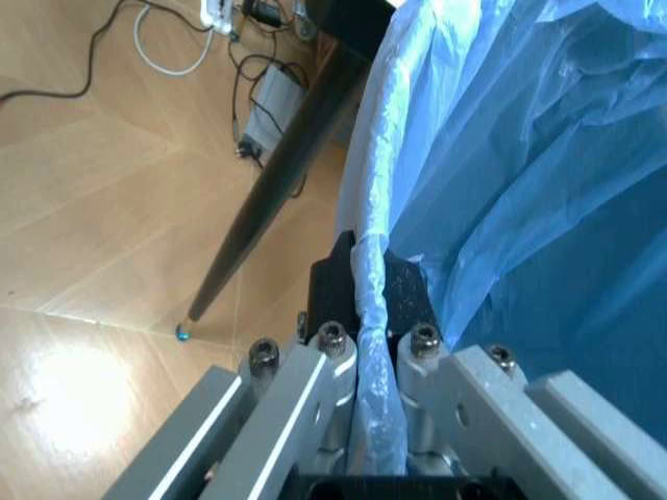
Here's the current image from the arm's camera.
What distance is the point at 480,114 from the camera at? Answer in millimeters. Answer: 199 mm
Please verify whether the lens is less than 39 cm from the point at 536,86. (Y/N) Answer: Y
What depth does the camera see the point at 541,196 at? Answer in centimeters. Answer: 22.0 cm
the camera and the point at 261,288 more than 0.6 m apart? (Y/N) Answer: Y
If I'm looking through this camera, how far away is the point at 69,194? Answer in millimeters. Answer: 760 mm
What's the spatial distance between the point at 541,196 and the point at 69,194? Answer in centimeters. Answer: 91.3 cm
